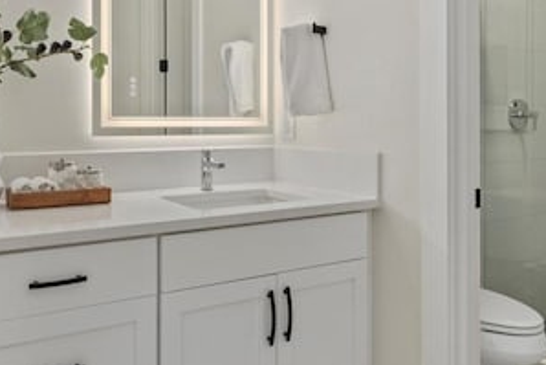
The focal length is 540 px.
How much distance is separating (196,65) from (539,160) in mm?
1741

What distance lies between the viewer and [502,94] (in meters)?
2.73

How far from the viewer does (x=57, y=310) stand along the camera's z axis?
1176 millimetres

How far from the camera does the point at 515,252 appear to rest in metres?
2.81

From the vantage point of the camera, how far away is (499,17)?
8.77ft

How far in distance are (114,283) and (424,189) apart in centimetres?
91

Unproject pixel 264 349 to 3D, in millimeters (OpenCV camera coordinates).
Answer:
(-33, 444, 1533)

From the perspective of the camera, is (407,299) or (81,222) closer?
(81,222)

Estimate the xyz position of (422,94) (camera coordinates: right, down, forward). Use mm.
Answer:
(416, -257, 1598)

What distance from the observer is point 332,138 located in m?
1.95

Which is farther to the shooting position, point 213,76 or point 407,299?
point 213,76

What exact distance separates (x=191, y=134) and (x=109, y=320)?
0.96 meters

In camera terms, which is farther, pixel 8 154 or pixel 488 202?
pixel 488 202

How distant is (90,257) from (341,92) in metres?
1.06

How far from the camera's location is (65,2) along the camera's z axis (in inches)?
66.9

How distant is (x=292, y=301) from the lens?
1578 millimetres

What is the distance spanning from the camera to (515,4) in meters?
2.67

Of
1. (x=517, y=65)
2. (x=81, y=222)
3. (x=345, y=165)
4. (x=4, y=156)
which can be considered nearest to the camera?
(x=81, y=222)

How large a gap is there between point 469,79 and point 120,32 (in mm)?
1139

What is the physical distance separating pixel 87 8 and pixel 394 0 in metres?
1.01

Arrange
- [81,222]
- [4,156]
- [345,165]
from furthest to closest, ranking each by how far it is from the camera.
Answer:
1. [345,165]
2. [4,156]
3. [81,222]

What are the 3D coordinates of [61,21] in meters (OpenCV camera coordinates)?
(-0.72, -0.54, 1.71)

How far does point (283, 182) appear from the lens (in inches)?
84.9
